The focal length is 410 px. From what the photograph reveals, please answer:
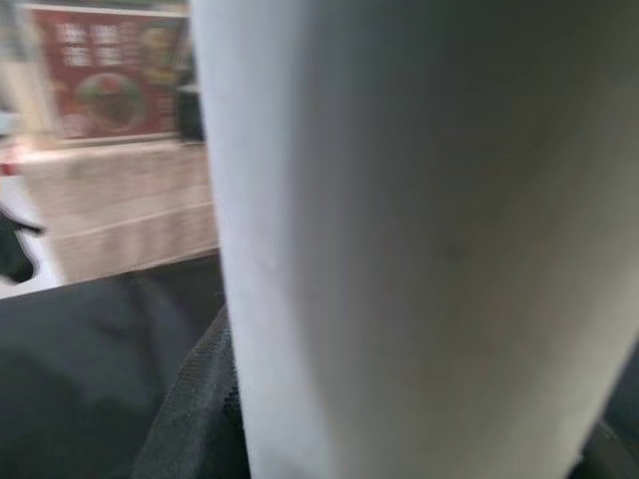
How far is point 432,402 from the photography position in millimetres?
53

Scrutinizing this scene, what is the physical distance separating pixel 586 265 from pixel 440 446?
3.1cm

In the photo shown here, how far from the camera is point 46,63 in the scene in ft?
1.344

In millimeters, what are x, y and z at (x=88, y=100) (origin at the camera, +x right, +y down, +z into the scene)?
(-253, -147, 441)

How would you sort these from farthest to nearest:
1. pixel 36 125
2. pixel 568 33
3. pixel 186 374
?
pixel 36 125 > pixel 186 374 > pixel 568 33

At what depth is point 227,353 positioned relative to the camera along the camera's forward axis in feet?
0.225

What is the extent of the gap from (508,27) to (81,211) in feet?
1.823

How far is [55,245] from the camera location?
1.657 ft

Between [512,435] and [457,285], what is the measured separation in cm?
2.9

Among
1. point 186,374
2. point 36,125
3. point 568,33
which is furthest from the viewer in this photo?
point 36,125

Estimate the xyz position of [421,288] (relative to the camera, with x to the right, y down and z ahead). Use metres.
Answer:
(0.012, 0.006, 0.046)

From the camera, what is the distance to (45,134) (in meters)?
0.444

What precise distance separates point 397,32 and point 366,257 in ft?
0.075

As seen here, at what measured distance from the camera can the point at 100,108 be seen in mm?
449

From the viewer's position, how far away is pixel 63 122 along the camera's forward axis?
0.444 metres

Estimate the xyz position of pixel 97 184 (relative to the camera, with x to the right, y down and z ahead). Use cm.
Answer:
(-26.8, -6.1, 48.6)

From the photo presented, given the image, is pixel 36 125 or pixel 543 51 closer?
pixel 543 51

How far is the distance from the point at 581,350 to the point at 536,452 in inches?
0.78

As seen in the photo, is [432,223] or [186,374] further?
[186,374]

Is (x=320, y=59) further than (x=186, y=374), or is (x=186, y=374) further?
(x=186, y=374)

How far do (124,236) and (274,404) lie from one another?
0.543 meters

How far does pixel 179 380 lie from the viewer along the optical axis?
0.070 meters

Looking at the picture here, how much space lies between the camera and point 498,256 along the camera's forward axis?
4.4 centimetres
